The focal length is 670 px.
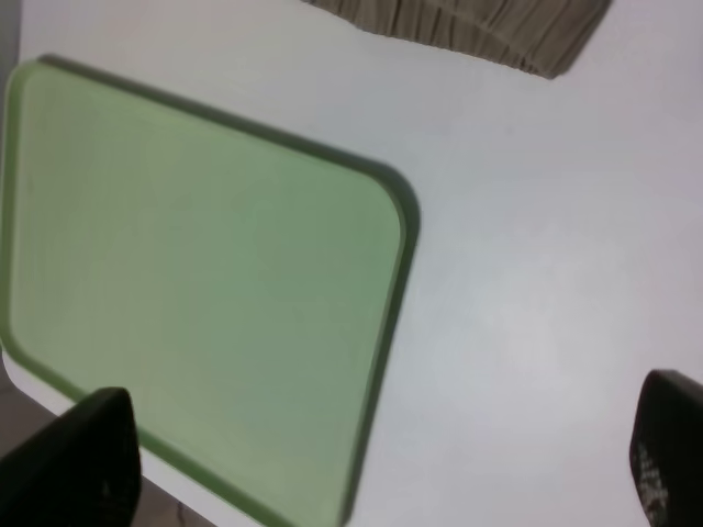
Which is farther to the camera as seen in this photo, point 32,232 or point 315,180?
point 32,232

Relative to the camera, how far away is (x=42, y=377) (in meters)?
0.634

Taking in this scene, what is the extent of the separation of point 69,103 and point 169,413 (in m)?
0.264

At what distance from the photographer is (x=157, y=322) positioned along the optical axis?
0.528 meters

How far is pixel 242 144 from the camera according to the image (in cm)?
45.5

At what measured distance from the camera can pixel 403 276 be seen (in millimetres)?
412

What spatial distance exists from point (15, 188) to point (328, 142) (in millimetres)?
337

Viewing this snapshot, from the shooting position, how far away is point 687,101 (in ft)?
1.062

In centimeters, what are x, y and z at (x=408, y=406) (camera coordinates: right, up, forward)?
(3.6, -9.3, 42.7)

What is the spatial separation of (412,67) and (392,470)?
0.842 ft

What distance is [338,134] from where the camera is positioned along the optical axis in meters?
0.420

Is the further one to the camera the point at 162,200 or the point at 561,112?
the point at 162,200

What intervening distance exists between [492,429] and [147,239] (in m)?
0.291

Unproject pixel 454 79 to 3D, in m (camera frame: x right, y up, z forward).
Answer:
(0.059, 0.104, 0.382)

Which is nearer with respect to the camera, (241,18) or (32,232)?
(241,18)

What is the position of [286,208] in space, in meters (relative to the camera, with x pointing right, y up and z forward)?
(-0.043, 0.036, 0.441)

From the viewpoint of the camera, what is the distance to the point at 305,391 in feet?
1.501

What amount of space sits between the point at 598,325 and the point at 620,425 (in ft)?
0.179

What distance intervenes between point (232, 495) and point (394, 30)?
360 mm

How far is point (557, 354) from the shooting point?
14.59 inches

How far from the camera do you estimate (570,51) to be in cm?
34.5
